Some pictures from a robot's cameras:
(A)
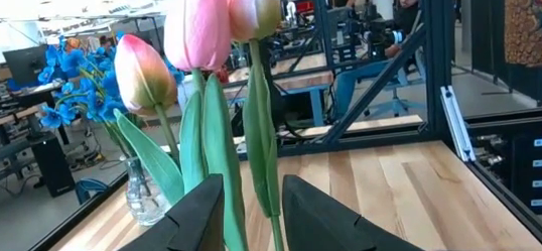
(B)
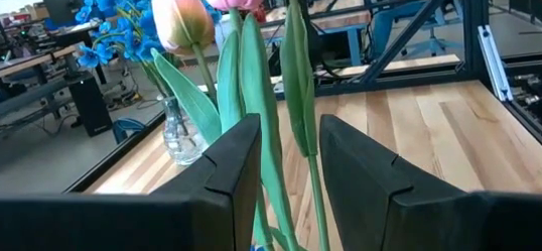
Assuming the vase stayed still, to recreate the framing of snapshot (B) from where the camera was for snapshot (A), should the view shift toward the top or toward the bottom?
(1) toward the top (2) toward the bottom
2
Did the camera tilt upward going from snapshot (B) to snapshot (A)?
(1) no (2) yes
2
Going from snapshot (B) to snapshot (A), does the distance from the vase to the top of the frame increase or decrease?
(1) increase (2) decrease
1
